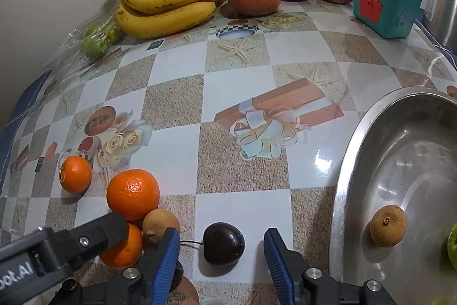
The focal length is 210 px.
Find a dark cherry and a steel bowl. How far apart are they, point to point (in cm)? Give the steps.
Dark cherry: at (223, 244), depth ≈ 11.8 cm
Steel bowl: at (341, 217), depth ≈ 9.3 cm
Gap across the image ≈ 6.2 cm
Depth gap = 11.8 − 9.3 = 2.5 cm
Total distance = √(gap across the image² + depth gap²) = √(6.2² + 2.5²) = 6.7 cm
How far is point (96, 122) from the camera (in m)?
0.218
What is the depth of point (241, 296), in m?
0.121
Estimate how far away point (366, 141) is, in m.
0.104
